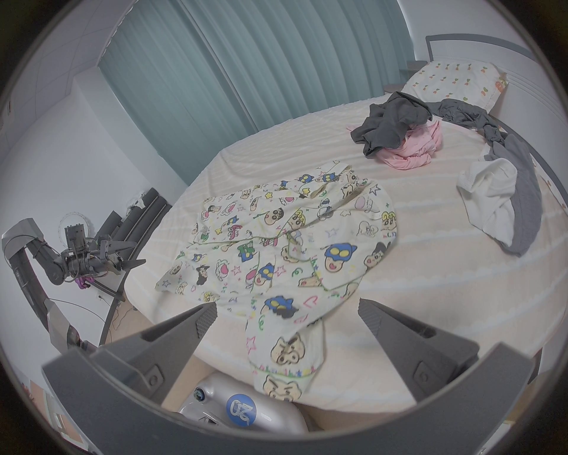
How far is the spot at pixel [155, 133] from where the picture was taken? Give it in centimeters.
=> 151 centimeters
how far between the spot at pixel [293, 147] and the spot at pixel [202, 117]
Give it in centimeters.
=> 153 centimeters
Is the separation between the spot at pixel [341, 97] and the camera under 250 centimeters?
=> yep
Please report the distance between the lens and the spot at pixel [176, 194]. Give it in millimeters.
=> 2126 millimeters
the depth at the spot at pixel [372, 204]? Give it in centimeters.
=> 27 centimeters
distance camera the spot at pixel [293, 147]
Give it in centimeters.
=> 64 centimeters
